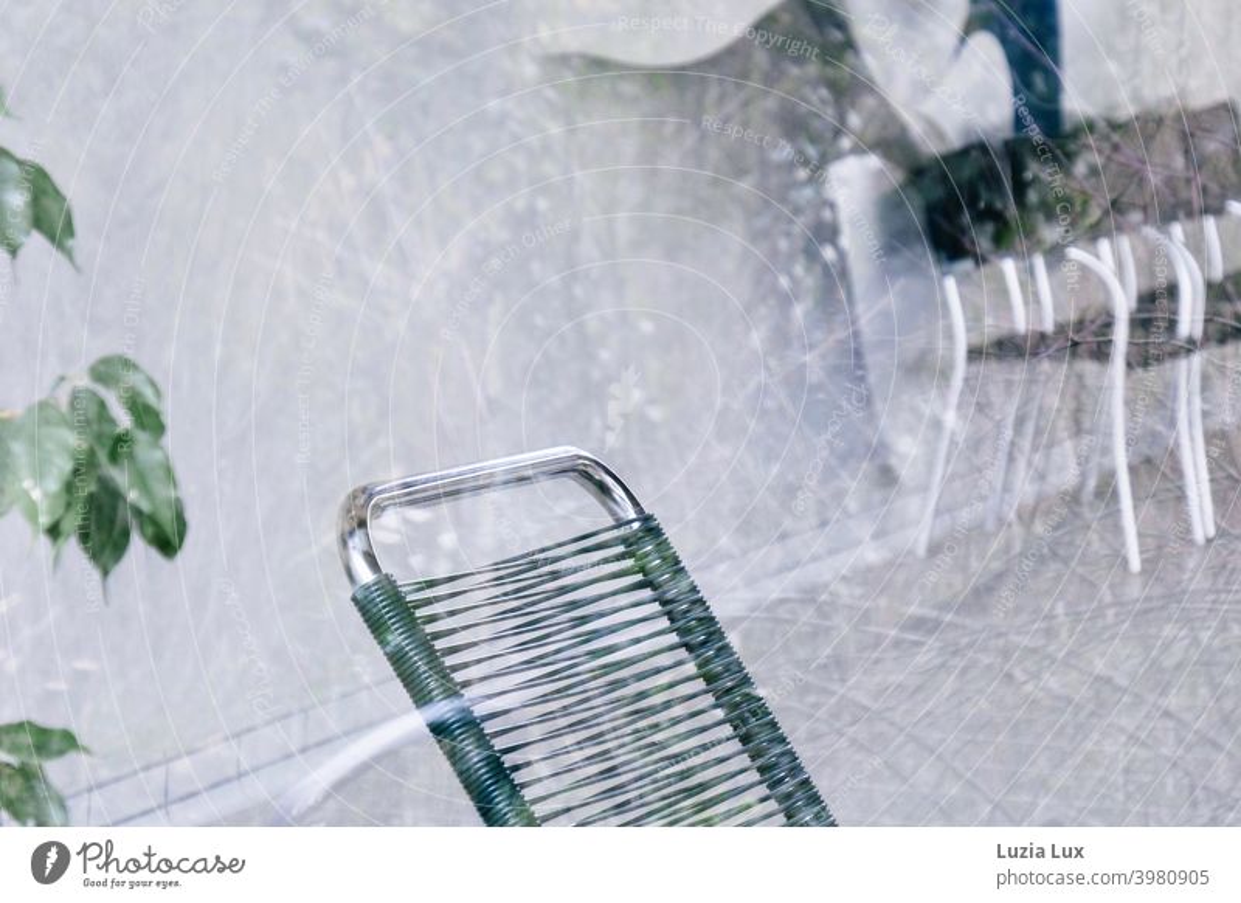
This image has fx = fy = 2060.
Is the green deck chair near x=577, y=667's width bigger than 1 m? Nope.
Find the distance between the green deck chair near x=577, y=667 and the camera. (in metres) 2.77
